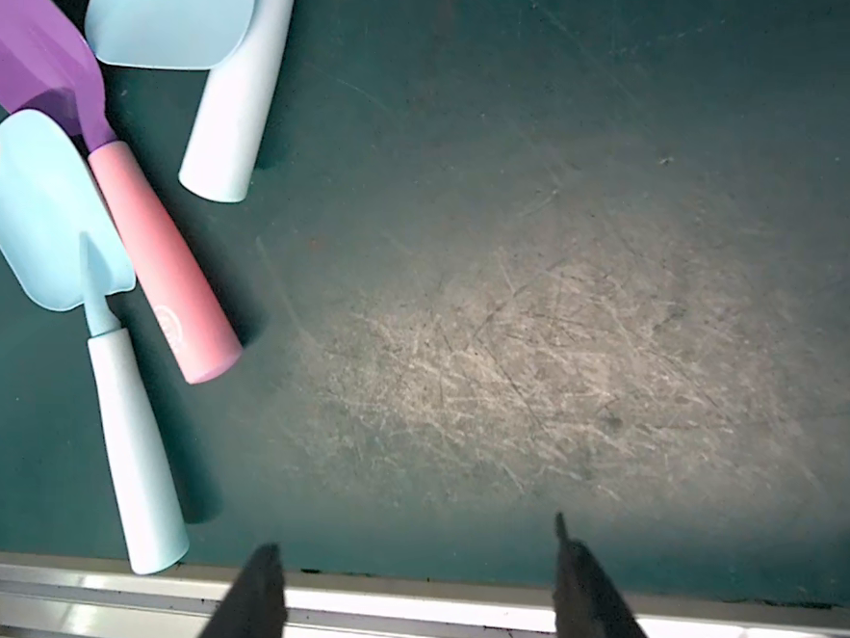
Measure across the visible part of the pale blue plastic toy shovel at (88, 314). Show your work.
True span ~ 20.1 cm
Edge pixels: (6, 118), (187, 547)
Span in the image = sqrt((187 - 6)**2 + (547 - 118)**2) = 466 px
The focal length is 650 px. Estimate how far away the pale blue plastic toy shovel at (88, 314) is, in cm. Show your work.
Distance = focal length * true span / span in the image = 650 * 20.1 / 466 = 28.0 cm
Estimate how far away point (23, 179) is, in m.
0.298
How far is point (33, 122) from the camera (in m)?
0.286
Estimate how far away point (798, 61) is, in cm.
19.3
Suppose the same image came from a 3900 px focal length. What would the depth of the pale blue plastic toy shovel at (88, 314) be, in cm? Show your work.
Distance = focal length * true span / span in the image = 3900 * 20.1 / 466 = 168.2 cm
